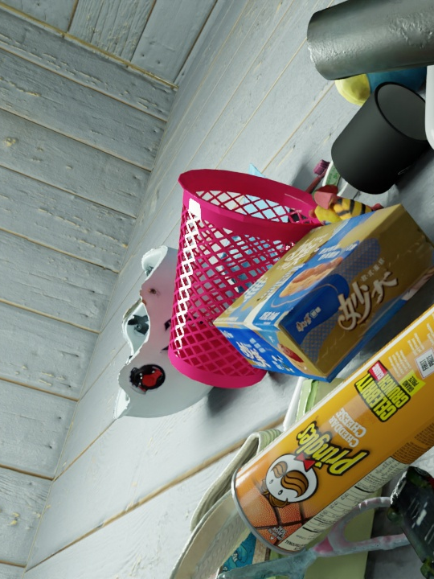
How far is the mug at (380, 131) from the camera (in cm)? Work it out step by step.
Edges: (420, 95), (349, 184)
Actual size ≈ 11.9 cm
Size in the image = √((420 − 349)² + (184 − 95)²) = 114 px
Focal length ≈ 740 px
Distance = focal length × actual size ÷ size in the image = 740 × 11.9 ÷ 114 = 77.2 cm
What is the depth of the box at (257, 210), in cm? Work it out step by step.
Edges: (231, 172), (261, 276)
Actual size ≈ 15.7 cm
Size in the image = √((261 − 231)² + (276 − 172)²) = 108 px
Distance = focal length × actual size ÷ size in the image = 740 × 15.7 ÷ 108 = 107.6 cm
